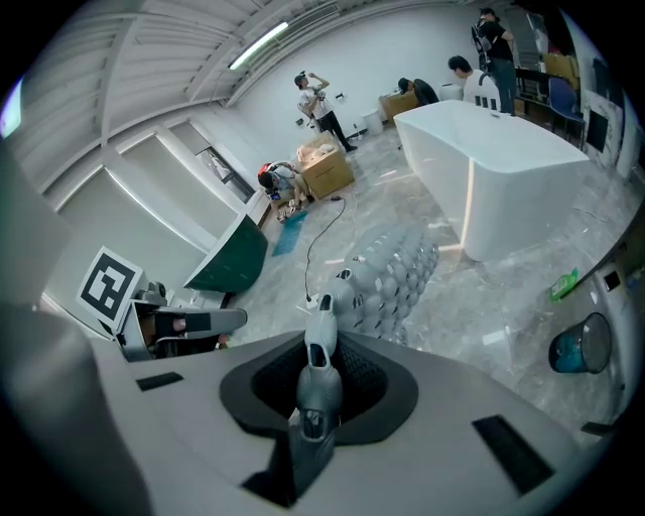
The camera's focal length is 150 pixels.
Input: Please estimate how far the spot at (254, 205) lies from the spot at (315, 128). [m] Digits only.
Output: 1.89
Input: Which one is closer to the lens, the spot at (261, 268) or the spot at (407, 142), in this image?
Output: spot at (407, 142)
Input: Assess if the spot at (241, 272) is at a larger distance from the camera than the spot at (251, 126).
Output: no
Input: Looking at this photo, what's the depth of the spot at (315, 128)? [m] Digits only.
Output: 2.32
